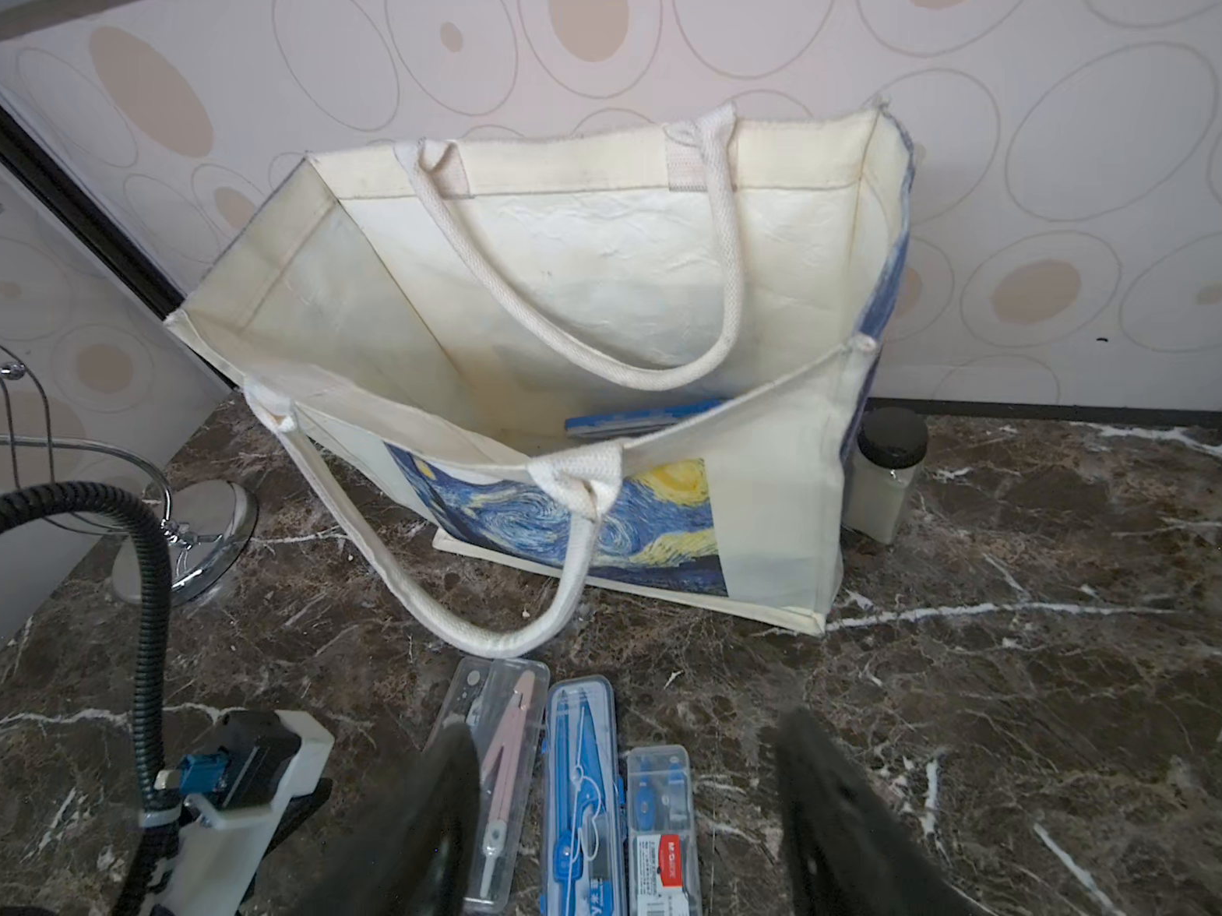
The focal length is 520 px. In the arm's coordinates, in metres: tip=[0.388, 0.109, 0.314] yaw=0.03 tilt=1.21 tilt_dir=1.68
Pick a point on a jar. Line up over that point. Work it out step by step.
Jar: at (880, 484)
Going straight down, the gripper lands at: (722, 892)
Error right in the image ≈ 0.139 m
Error up in the image ≈ 0.206 m
Image right, in the arm's axes = (cos(yaw), sin(yaw)) = (cos(0.03), sin(0.03)) = (1.000, 0.030)
Image up, in the arm's axes = (-sin(yaw), cos(yaw)) = (-0.030, 1.000)
Move = error right × image right + error up × image up = 0.139 × (1.000, 0.030) + 0.206 × (-0.030, 1.000) = (0.133, 0.210) m
New position = tip + move = (0.388, 0.109) + (0.133, 0.210) = (0.521, 0.319) m
Length of the move = √(0.133² + 0.210²) = 0.249 m
Lined up already (within 0.02 m)? 0.249 ≥ 0.02, so no
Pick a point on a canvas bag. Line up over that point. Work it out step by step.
Canvas bag: at (770, 515)
Going straight down, the gripper lands at: (722, 892)
Error right in the image ≈ 0.050 m
Error up in the image ≈ 0.132 m
Image right, in the arm's axes = (cos(yaw), sin(yaw)) = (cos(0.03), sin(0.03)) = (1.000, 0.030)
Image up, in the arm's axes = (-sin(yaw), cos(yaw)) = (-0.030, 1.000)
Move = error right × image right + error up × image up = 0.050 × (1.000, 0.030) + 0.132 × (-0.030, 1.000) = (0.046, 0.134) m
New position = tip + move = (0.388, 0.109) + (0.046, 0.134) = (0.434, 0.243) m
Length of the move = √(0.046² + 0.134²) = 0.142 m
Lined up already (within 0.02 m)? 0.142 ≥ 0.02, so no
